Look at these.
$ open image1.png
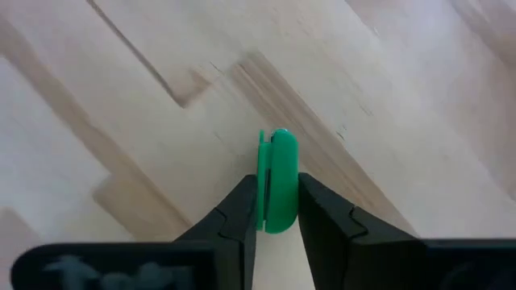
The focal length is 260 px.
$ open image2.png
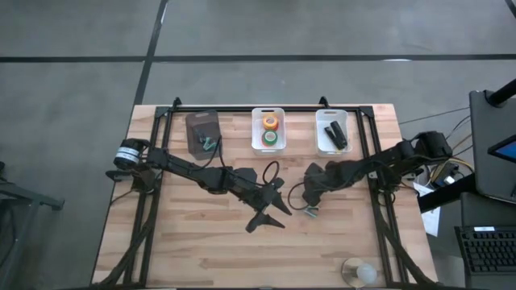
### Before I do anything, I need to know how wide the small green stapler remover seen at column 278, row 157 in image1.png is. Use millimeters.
16

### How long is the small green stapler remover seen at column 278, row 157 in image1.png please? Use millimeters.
40

